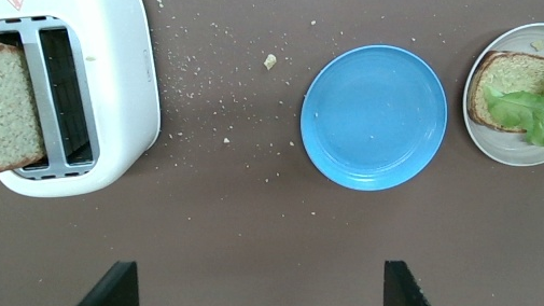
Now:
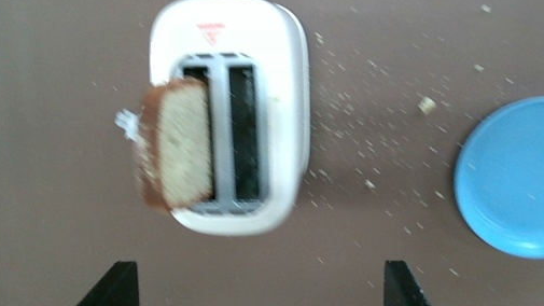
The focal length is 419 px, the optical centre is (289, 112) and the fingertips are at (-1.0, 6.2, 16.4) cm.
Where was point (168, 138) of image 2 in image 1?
out of view
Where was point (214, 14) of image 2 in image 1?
out of view
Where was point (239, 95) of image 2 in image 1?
[58, 58]
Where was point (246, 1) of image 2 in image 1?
out of view
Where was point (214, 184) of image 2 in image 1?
[44, 148]
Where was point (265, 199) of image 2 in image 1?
[98, 158]
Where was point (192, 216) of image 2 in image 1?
[21, 181]
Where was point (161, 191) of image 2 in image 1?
out of view
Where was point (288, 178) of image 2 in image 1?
[117, 134]
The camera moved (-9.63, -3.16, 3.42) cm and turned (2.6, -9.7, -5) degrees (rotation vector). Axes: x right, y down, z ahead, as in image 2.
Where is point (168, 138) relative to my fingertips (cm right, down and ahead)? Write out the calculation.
In image 1: out of view, so can't triangulate
Estimated depth ~ 31.4 cm
Right of the camera = (x - centre x) * depth / focal length = (168 - 289) * 31.4 / 419 = -9.1 cm
Down from the camera = (y - centre y) * depth / focal length = (138 - 112) * 31.4 / 419 = 1.9 cm
Offset = (right, down, depth) - fingertips = (-9.1, 1.9, 31.4) - (-1.0, 6.2, 16.4) = (-8.1, -4.3, 15.0) cm
Between the fingers? no
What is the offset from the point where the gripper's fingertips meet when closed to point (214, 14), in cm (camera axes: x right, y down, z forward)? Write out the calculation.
In image 1: out of view, so can't triangulate
Estimated depth ~ 35.7 cm
Right of the camera = (x - centre x) * depth / focal length = (214 - 289) * 35.7 / 419 = -6.4 cm
Down from the camera = (y - centre y) * depth / focal length = (14 - 112) * 35.7 / 419 = -8.3 cm
Offset = (right, down, depth) - fingertips = (-6.4, -8.3, 35.7) - (-1.0, 6.2, 16.4) = (-5.4, -14.5, 19.3) cm
Between the fingers? no
